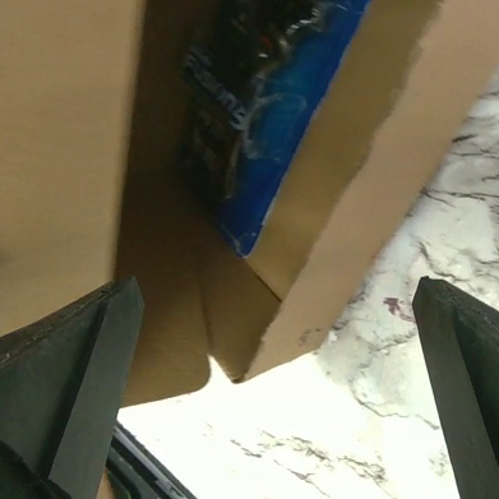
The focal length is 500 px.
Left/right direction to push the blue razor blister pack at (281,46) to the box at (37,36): left.
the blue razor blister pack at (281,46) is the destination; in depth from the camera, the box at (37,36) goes farther
